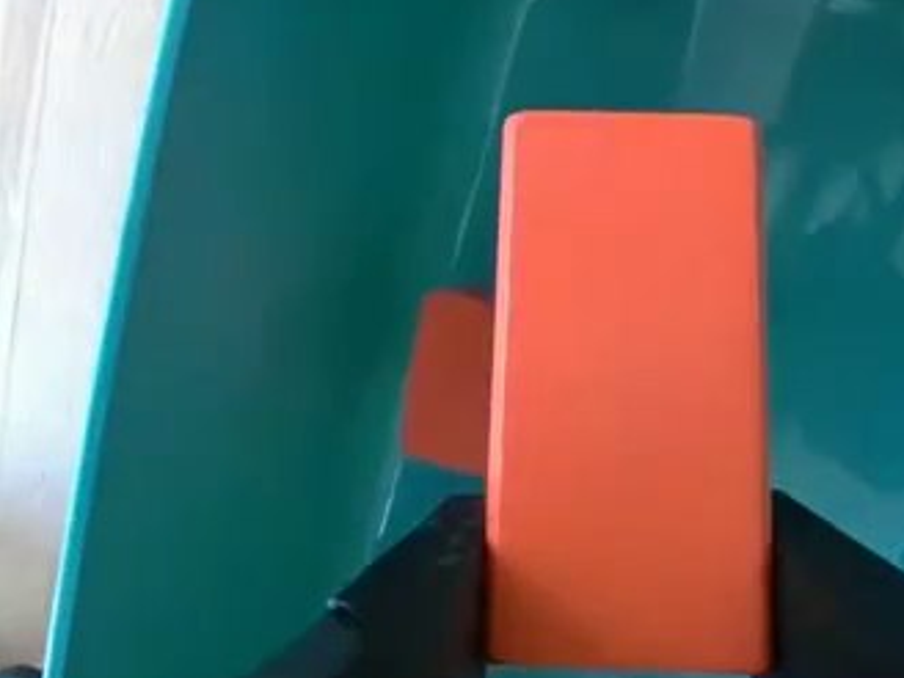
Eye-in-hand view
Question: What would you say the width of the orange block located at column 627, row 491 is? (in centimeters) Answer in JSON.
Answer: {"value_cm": 2.8}

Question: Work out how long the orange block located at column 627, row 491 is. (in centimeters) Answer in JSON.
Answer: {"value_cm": 5.8}

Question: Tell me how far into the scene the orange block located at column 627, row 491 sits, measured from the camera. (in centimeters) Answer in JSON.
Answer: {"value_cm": 9.0}

